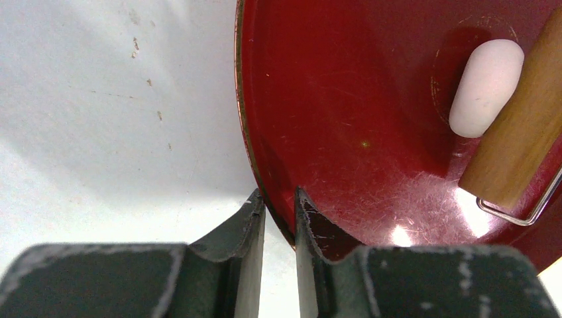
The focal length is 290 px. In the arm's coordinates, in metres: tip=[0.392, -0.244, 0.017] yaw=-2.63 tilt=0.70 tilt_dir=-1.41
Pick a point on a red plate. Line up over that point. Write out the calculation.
Red plate: pixel (350, 65)
Spot straight below the gripper: (279, 195)
Error right in the image ≈ 0.038 m
Error up in the image ≈ 0.066 m
Image right, in the arm's axes = (cos(yaw), sin(yaw)) = (cos(-2.63), sin(-2.63)) = (-0.872, -0.490)
Image up, in the arm's axes = (-sin(yaw), cos(yaw)) = (0.490, -0.872)
Move = error right · image right + error up · image up = 0.038 · (-0.872, -0.490) + 0.066 · (0.490, -0.872) = (-0.001, -0.076) m
New position = tip + move = (0.392, -0.244) + (-0.001, -0.076) = (0.391, -0.320) m
Distance to move = √((-0.001)² + (-0.076)²) = 0.076 m
Lined up before moving (within 0.02 m)? 0.076 ≥ 0.02, so no
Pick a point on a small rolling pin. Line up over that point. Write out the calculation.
Small rolling pin: pixel (523, 132)
Spot straight below the gripper: (279, 195)
Error right in the image ≈ 0.117 m
Error up in the image ≈ 0.033 m
Image right, in the arm's axes = (cos(yaw), sin(yaw)) = (cos(-2.63), sin(-2.63)) = (-0.872, -0.490)
Image up, in the arm's axes = (-sin(yaw), cos(yaw)) = (0.490, -0.872)
Move = error right · image right + error up · image up = 0.117 · (-0.872, -0.490) + 0.033 · (0.490, -0.872) = (-0.086, -0.086) m
New position = tip + move = (0.392, -0.244) + (-0.086, -0.086) = (0.306, -0.330) m
Distance to move = √((-0.086)² + (-0.086)²) = 0.122 m
Lined up before moving (within 0.02 m)? 0.122 ≥ 0.02, so no
